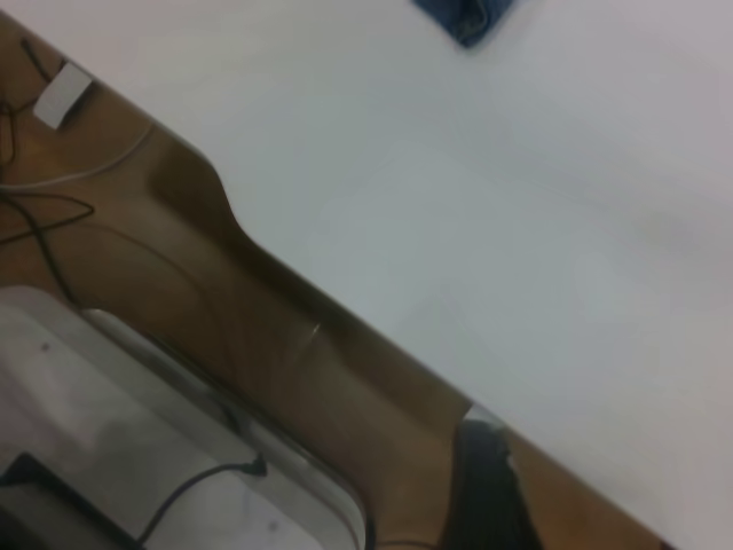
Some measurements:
* **foreground pick, the small white tag at (63,94) vs the pants at (465,17):** The pants.
* **depth offset the surface at (50,112) relative to the surface at (415,264):** 97.3cm.
* **the surface at (48,63) camera range:** 140.0cm.
* **more remote of the surface at (640,519) and the surface at (373,454):** The surface at (373,454).
* **range to the surface at (675,182):** 41.2cm.
* **the surface at (661,482) depth estimate:** 38.7cm.
